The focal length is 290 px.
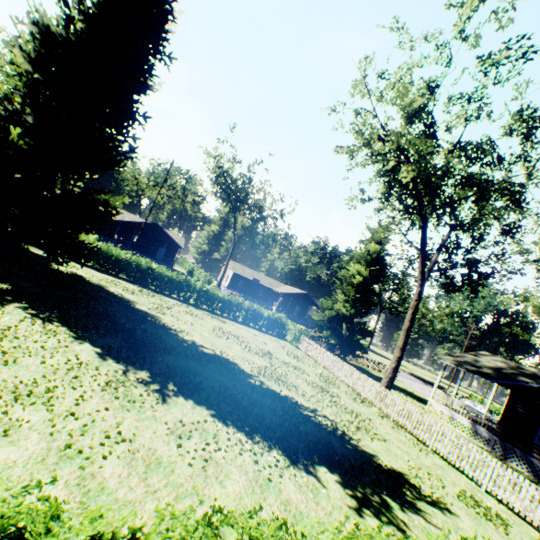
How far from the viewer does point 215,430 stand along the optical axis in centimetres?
776

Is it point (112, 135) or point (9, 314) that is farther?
point (112, 135)

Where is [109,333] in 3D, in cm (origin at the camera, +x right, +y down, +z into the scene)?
(-626, 249, 1120)

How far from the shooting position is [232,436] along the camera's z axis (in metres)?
7.85

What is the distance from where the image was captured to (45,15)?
13.4 metres

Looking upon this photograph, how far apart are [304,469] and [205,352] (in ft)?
24.7

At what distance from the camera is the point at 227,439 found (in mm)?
7569

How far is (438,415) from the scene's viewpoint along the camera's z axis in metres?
23.8

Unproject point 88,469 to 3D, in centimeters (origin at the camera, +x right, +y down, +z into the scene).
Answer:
(-310, 342, 486)

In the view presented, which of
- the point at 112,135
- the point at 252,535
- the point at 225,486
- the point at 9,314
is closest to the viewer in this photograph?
the point at 252,535

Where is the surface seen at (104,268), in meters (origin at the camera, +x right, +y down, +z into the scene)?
(-13.73, -0.09, 24.02)

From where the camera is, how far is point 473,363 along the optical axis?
2422 centimetres

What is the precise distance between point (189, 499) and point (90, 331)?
7705mm

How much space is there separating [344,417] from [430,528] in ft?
19.6

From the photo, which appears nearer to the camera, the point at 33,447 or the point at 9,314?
the point at 33,447

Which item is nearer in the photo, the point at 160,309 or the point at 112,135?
the point at 112,135

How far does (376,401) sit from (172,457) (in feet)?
50.1

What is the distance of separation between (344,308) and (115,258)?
22.4 m

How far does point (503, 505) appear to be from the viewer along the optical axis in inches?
451

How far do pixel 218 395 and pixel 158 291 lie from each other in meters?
17.9

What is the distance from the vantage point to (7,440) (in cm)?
473

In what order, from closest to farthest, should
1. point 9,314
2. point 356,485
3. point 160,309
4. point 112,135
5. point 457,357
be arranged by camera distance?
point 356,485 → point 9,314 → point 112,135 → point 160,309 → point 457,357

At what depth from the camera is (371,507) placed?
24.4 feet
